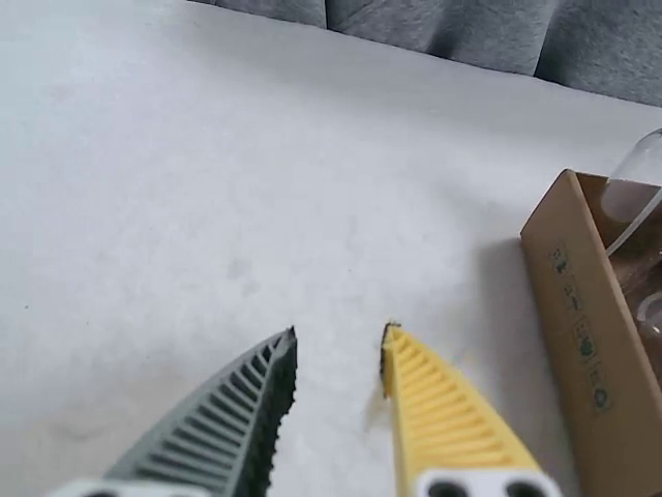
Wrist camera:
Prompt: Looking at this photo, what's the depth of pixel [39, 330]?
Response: The camera is 18.3 centimetres from pixel [39, 330].

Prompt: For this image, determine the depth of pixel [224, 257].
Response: It's 21.7 centimetres away.

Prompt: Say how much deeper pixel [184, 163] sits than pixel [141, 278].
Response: Roughly 4.1 centimetres farther from the camera.

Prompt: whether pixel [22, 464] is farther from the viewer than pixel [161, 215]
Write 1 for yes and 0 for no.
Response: 0

